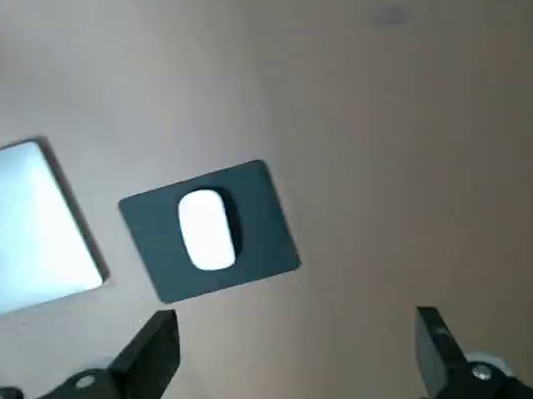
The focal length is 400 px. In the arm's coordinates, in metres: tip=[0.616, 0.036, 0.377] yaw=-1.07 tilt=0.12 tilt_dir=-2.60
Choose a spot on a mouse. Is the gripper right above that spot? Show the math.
Mouse: pixel (202, 210)
Spot straight below the gripper: (315, 145)
Gap right in the image ≈ -0.147 m
Gap up in the image ≈ -0.080 m
Image right, in the arm's axes = (cos(yaw), sin(yaw)) = (cos(-1.07), sin(-1.07)) = (0.480, -0.877)
Image up, in the arm's axes = (-sin(yaw), cos(yaw)) = (0.877, 0.480)
Move = gap right × image right + gap up × image up = -0.147 × (0.480, -0.877) + (-0.080) × (0.877, 0.480) = (-0.141, 0.091) m
Goal = tip + move = (0.616, 0.036) + (-0.141, 0.091) = (0.475, 0.127) m
Distance to move = √((-0.141)² + 0.091²) = 0.168 m
Lined up (within 0.02 m)? 0.168 ≥ 0.02, so no
